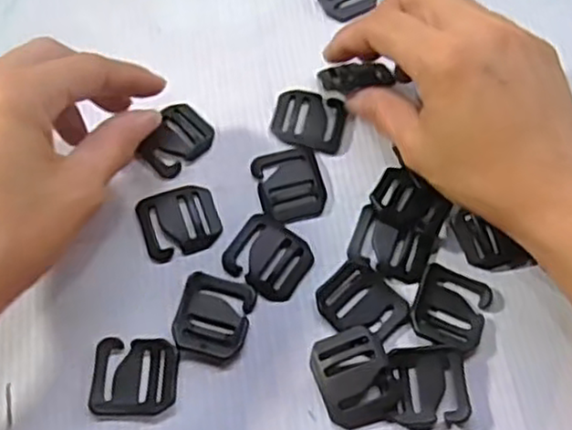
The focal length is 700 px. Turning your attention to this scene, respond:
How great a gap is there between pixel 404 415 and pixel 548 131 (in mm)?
126

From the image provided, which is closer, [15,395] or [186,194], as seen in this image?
[15,395]

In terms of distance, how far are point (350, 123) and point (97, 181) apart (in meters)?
0.134

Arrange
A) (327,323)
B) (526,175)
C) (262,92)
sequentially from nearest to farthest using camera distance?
1. (526,175)
2. (327,323)
3. (262,92)

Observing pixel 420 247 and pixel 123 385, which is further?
pixel 420 247

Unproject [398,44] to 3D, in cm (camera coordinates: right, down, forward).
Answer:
(4.6, -7.0, 28.2)

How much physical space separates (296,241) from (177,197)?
5.8 cm

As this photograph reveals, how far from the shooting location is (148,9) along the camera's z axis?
1.197 ft

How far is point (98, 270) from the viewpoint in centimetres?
30.6

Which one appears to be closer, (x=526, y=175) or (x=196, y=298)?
(x=526, y=175)

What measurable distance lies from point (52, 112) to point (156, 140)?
0.082 metres

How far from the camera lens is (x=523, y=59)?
0.274 m

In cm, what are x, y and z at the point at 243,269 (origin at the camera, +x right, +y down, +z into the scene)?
(-1.9, 2.4, 30.8)

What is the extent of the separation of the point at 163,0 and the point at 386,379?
0.226 metres

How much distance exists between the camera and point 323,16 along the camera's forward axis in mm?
366

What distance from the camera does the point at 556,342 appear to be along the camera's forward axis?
30.4cm

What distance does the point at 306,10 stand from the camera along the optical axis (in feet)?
1.211

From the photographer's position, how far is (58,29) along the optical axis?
1.169ft

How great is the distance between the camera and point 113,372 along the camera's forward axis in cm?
28.8

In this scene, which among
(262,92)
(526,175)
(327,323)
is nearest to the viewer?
(526,175)

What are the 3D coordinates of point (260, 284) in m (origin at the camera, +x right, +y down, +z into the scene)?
(-0.011, 0.030, 0.305)

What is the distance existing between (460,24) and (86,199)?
0.163 metres

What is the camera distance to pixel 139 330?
0.968ft
